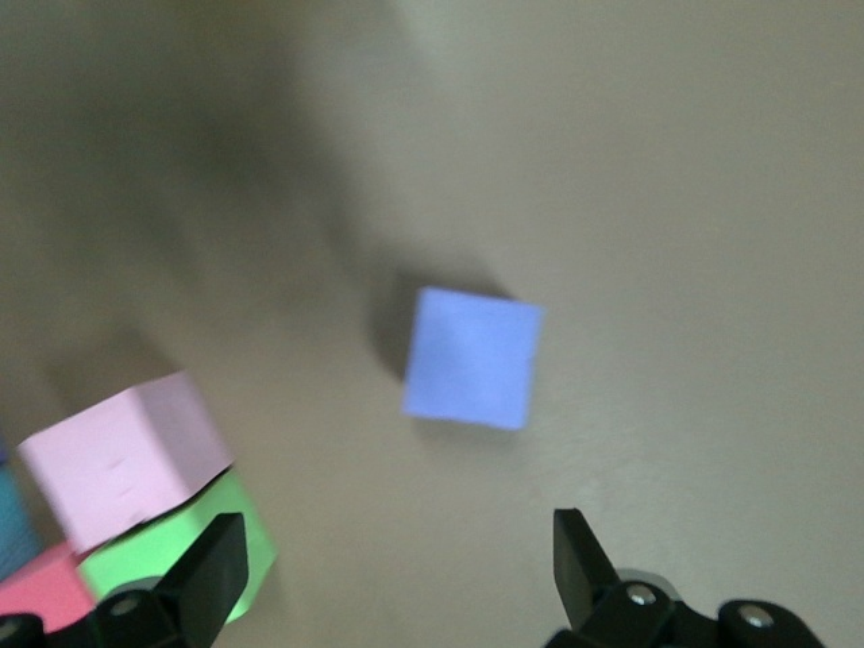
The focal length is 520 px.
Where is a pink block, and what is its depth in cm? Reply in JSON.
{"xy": [130, 458], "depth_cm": 25.4}
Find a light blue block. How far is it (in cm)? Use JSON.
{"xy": [469, 374], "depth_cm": 25.4}
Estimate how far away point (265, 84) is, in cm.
29.8
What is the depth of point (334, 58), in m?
0.298
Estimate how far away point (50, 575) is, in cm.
25.9
